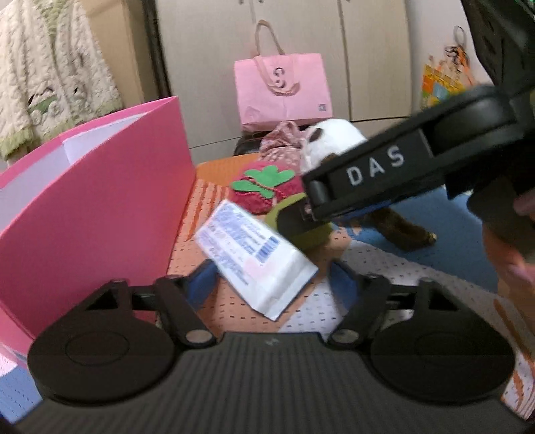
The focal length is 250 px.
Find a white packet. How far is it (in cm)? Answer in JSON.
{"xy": [266, 270], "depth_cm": 13.5}
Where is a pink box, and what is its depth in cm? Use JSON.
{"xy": [92, 208], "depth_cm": 9.6}
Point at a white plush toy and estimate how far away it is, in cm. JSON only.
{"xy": [331, 136], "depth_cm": 19.8}
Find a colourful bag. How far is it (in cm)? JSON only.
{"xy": [285, 86], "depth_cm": 77.8}
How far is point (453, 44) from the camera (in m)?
0.587
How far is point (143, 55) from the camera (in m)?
0.863
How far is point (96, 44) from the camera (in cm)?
63.8
